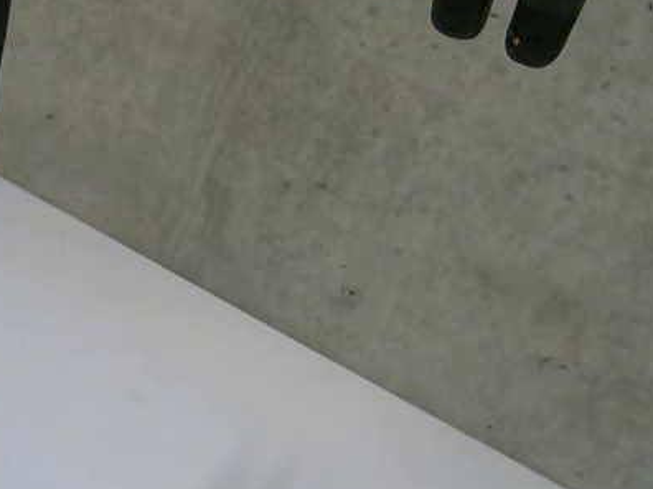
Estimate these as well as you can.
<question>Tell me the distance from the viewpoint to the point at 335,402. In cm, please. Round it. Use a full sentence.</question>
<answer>The depth of the point at 335,402 is 63 cm.</answer>
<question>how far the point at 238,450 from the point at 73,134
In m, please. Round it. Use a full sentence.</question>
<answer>The vector from the point at 238,450 to the point at 73,134 has a length of 0.46 m.</answer>
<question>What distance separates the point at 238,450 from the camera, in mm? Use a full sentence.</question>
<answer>From the lens, the point at 238,450 is about 488 mm away.</answer>
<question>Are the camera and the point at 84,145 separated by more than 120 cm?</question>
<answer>Nope.</answer>
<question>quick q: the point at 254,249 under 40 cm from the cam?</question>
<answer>Nope.</answer>
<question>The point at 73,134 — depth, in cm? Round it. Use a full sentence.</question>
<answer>Along the camera's viewing axis, the point at 73,134 is 75 cm out.</answer>
